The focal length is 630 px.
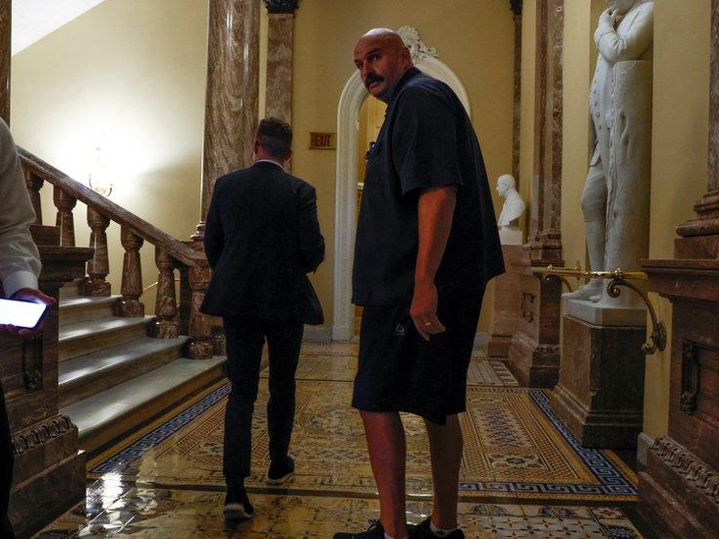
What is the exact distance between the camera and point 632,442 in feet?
11.2

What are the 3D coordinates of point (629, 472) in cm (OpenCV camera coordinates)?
(130, 98, 299)

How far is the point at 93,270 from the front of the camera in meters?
5.37

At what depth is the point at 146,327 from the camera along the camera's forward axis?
5.37m

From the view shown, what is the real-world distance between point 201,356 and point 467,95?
4.74m

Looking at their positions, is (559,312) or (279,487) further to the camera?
(559,312)

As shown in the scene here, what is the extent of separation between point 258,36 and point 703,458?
5.35 m

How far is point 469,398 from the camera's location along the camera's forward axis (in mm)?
4680

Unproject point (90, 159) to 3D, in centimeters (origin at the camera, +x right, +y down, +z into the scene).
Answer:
(-351, -144, 847)

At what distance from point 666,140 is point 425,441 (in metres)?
1.99

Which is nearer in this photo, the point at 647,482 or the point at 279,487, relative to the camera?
the point at 647,482

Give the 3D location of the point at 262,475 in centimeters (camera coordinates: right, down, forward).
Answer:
(-45, 96, 296)

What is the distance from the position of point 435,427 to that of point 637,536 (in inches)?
40.1

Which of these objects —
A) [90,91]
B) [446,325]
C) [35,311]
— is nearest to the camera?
[35,311]

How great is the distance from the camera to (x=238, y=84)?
5718 mm

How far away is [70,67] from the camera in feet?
28.3

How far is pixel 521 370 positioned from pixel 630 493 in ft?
9.37

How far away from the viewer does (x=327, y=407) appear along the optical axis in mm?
4278

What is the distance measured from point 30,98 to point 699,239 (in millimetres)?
8832

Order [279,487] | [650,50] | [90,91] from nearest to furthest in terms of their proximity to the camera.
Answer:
[279,487] → [650,50] → [90,91]

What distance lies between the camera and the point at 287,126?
2578 millimetres

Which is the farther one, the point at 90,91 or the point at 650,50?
the point at 90,91

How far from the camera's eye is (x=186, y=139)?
8.46m
